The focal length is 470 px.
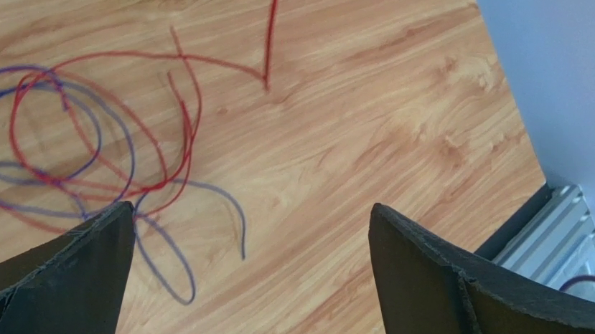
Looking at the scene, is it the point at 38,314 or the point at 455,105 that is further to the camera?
the point at 455,105

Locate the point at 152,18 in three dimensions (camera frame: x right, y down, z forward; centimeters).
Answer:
(-11.6, -11.9, 36.0)

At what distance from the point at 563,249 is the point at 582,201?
9.2 cm

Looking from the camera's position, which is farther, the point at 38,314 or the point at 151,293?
the point at 151,293

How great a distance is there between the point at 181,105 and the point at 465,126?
35.7 centimetres

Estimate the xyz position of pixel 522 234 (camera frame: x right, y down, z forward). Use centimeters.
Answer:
(28.3, 8.6, 61.9)

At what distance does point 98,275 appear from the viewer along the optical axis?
4.32 inches

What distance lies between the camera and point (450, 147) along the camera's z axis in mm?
552

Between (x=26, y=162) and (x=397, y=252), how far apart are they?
27.1cm

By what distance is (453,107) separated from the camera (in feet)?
1.85

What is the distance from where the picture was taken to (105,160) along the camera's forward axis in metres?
0.33

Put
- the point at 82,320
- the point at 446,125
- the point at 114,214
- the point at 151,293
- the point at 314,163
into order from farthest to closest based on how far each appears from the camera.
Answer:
the point at 446,125 > the point at 314,163 > the point at 151,293 > the point at 114,214 > the point at 82,320

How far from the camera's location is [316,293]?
42.0cm

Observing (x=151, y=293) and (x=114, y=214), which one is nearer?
(x=114, y=214)

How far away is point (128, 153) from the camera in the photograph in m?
0.34

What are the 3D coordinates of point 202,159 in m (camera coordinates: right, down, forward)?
(-0.077, -0.006, 0.371)

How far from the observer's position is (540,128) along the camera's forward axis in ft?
2.28

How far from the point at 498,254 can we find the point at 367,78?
0.28 metres

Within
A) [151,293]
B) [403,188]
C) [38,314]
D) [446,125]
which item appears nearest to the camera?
[38,314]

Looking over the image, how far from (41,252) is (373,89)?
1.411 feet

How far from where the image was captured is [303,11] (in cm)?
45.0

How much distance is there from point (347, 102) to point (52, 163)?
280 mm

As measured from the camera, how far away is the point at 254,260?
0.39 meters
